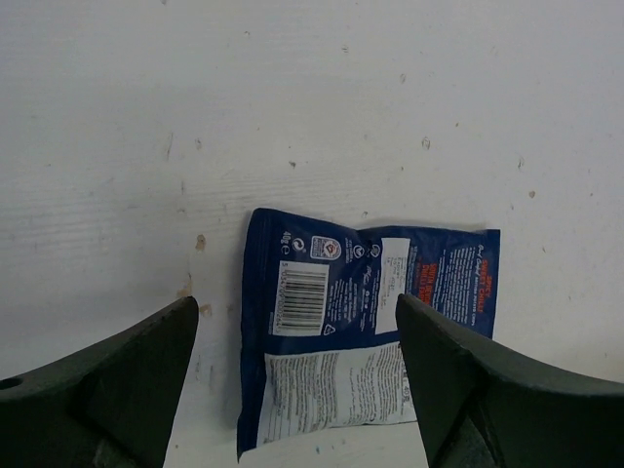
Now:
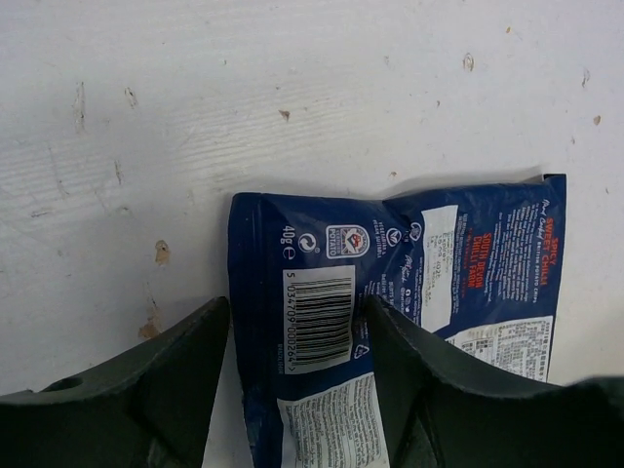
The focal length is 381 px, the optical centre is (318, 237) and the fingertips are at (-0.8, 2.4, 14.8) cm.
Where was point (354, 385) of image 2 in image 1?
[322, 358]
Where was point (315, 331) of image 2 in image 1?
[297, 306]
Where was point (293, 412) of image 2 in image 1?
[275, 365]
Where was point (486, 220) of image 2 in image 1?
[432, 254]
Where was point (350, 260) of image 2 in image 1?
[326, 261]
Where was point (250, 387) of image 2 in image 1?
[247, 343]
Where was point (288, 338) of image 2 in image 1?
[277, 308]
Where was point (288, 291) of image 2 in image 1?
[281, 275]
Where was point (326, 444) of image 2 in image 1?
[295, 396]
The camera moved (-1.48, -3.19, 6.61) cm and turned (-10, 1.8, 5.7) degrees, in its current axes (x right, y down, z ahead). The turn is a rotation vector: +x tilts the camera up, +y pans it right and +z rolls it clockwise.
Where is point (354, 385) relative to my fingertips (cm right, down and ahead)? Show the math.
Match in image 1: (322, 358)
Lens distortion: small
Corrected for the turn = (322, 358) rotated by (10, -1.8, -5.7) degrees = (318, 288)
Parallax in y = 288 − 385 = -97 px
Pixels from centre = 288 − 237 = 51 px
Depth = (focal length × move down − pixels from centre × move ahead) ÷ parallax = (381 × (-3.19) − 51 × 6.61) ÷ (-97) = (-1215.39 − 337.11) ÷ (-97) = -1552.5 ÷ (-97) = 16.0 cm
Right of the camera = (x − centre x) × depth ÷ focal length = (354 − 318) × 16.0 ÷ 381 = 1.5 cm
Down from the camera = (y − centre y) × depth ÷ focal length = (385 − 237) × 16.0 ÷ 381 = 6.2 cm
Offset = (right, down, depth) − fingertips = (1.5, 6.2, 16.0) − (-0.8, 2.4, 14.8) = (2.3, 3.8, 1.2) cm
Would closing now pinch that exact spot? no
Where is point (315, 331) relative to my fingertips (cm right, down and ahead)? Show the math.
Match in image 1: (297, 306)
Lens distortion: small
Corrected for the turn = (297, 306) rotated by (10, -1.8, -5.7) degrees = (289, 241)
Parallax in y = 241 − 331 = -90 px
Pixels from centre = 241 − 237 = 4 px
Depth = (focal length × move down − pixels from centre × move ahead) ÷ parallax = (381 × (-3.19) − 4 × 6.61) ÷ (-90) = (-1215.39 − 26.44) ÷ (-90) = -1241.83 ÷ (-90) = 13.8 cm
Right of the camera = (x − centre x) × depth ÷ focal length = (315 − 318) × 13.8 ÷ 381 = -0.1 cm
Down from the camera = (y − centre y) × depth ÷ focal length = (331 − 237) × 13.8 ÷ 381 = 3.4 cm
Offset = (right, down, depth) − fingertips = (-0.1, 3.4, 13.8) − (-0.8, 2.4, 14.8) = (0.7, 1.0, -1.0) cm
Would closing now pinch that exact spot? yes
